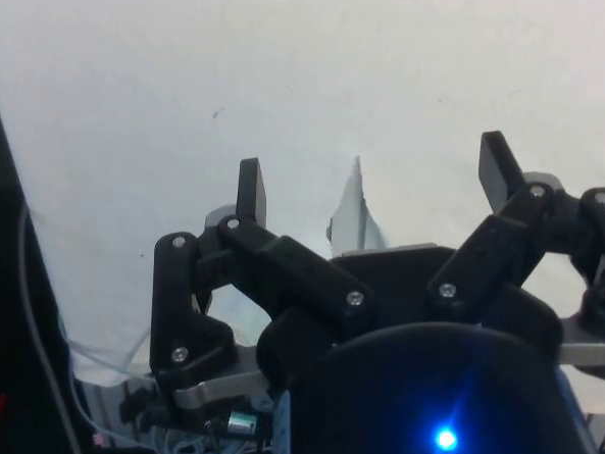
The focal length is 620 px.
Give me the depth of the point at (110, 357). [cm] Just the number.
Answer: 84.5
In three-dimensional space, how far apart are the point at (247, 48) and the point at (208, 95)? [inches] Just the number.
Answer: 2.5
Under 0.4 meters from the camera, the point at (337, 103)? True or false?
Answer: False
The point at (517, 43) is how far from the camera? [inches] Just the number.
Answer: 23.8
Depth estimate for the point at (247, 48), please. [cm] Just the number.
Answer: 60.5
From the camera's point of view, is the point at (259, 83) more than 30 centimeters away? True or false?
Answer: True
